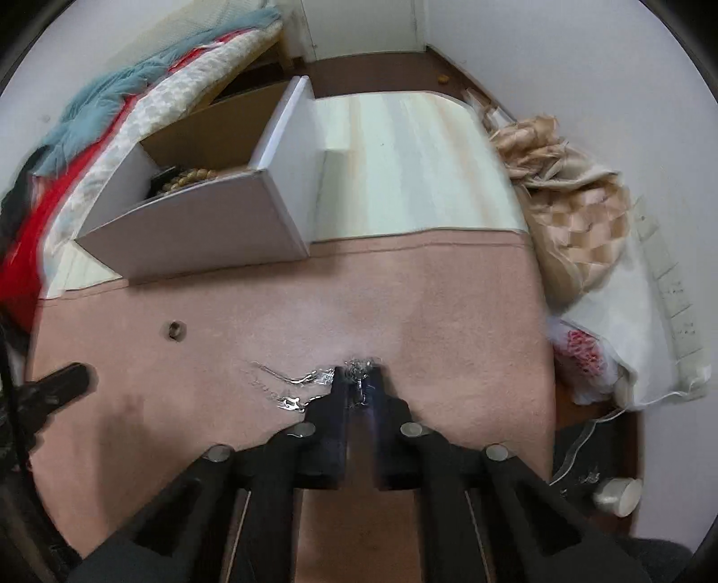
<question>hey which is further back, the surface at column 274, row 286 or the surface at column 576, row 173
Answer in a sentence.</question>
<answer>Between the surface at column 274, row 286 and the surface at column 576, row 173, the greater distance from the camera belongs to the surface at column 576, row 173.</answer>
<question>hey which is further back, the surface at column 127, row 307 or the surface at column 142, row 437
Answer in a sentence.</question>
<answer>Between the surface at column 127, row 307 and the surface at column 142, row 437, the greater distance from the camera belongs to the surface at column 127, row 307.</answer>
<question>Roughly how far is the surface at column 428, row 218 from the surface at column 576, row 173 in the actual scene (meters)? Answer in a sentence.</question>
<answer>The distance from the surface at column 428, row 218 to the surface at column 576, row 173 is 0.564 metres.</answer>
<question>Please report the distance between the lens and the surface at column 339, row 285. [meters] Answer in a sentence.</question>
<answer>The distance from the camera to the surface at column 339, row 285 is 0.152 metres.</answer>
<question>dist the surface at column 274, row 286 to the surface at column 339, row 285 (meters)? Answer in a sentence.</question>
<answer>In the real scene, the surface at column 274, row 286 and the surface at column 339, row 285 are separated by 0.039 metres, point to point.</answer>
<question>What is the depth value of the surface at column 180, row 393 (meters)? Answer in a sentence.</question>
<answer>The distance between the camera and the surface at column 180, row 393 comes out to 0.137 metres.</answer>
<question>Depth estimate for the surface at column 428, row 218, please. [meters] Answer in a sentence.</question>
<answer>In this image, the depth of the surface at column 428, row 218 is roughly 0.162 metres.</answer>
